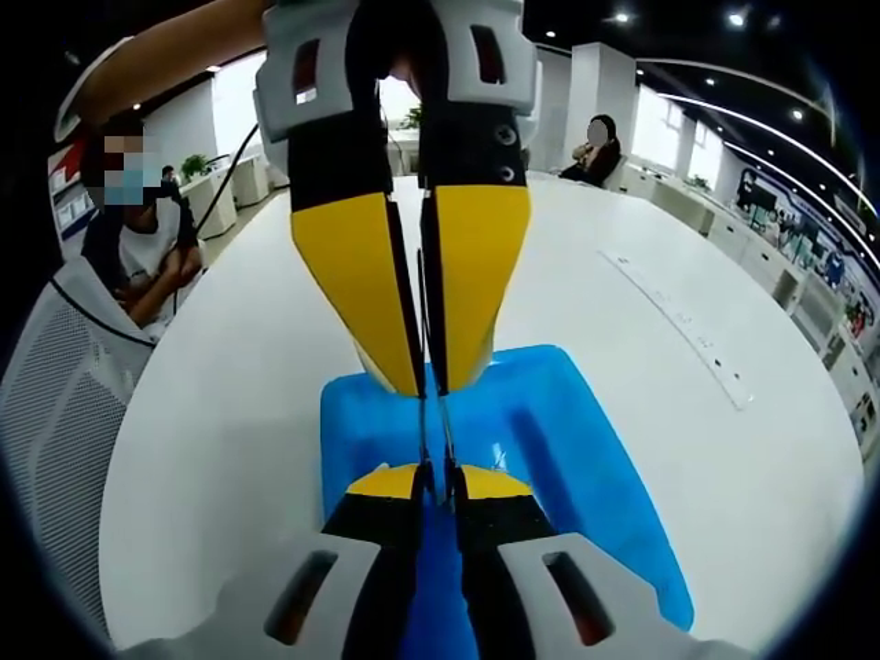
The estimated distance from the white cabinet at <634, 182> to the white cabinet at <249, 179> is 4.738 meters.
